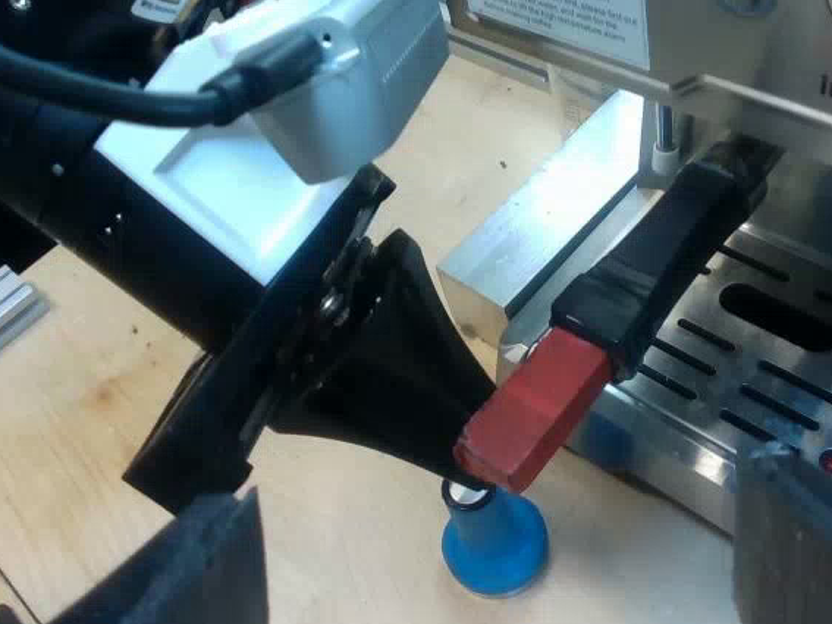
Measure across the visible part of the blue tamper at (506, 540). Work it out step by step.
True span ~ 5.1 cm
Endpoints: (442, 539), (549, 542)
Apparent span = sqrt((549 - 442)**2 + (542 - 539)**2) = 107 px
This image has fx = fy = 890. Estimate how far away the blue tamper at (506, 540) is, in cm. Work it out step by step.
Distance from the camera = focal length * true span / apparent span = 890 * 5.1 / 107 = 42.4 cm
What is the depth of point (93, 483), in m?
0.508
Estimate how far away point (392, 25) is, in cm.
18.9
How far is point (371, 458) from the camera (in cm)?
48.1
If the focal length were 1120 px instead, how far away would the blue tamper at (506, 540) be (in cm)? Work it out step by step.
Distance from the camera = focal length * true span / apparent span = 1120 * 5.1 / 107 = 53.4 cm
